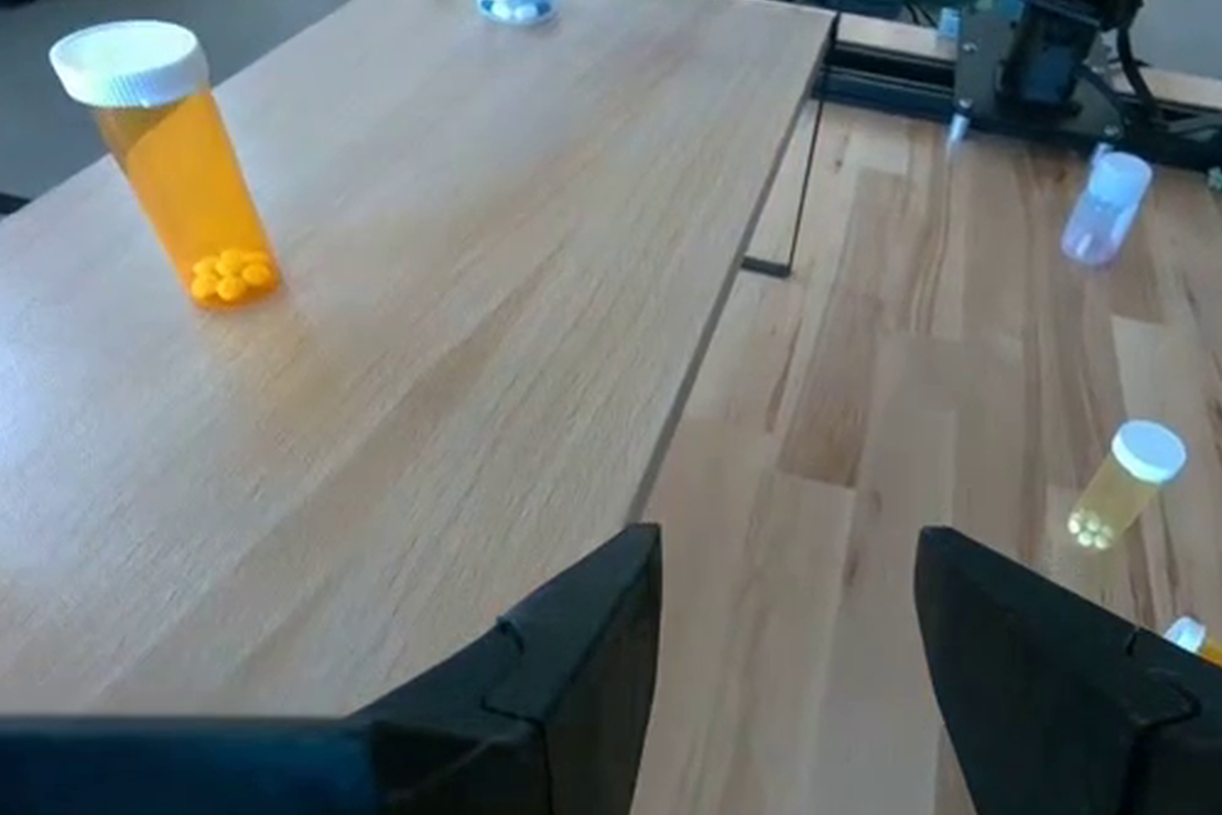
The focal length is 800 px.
Suppose a hand passes sideways just in front of the lens, blocking the white bottle cap at 128,62 earlier than the yellow bottle at 1149,455. From which side, right or left, did it enter? -> Left
If paint floods the photo upward from the bottom, does the yellow bottle at 1149,455 stay clear of it longer than the white bottle cap at 128,62? -> No
In a Ken Burns effect going from the yellow bottle at 1149,455 to the white bottle cap at 128,62, does the view drift left or right? -> Left
In pixel coordinates with the origin at the top-left and y increasing downward, which has the larger y value: the white bottle cap at 128,62 or the yellow bottle at 1149,455? -> The yellow bottle
Would the camera flash's light be stronger by the time it reached the yellow bottle at 1149,455 than at the white bottle cap at 128,62? -> No
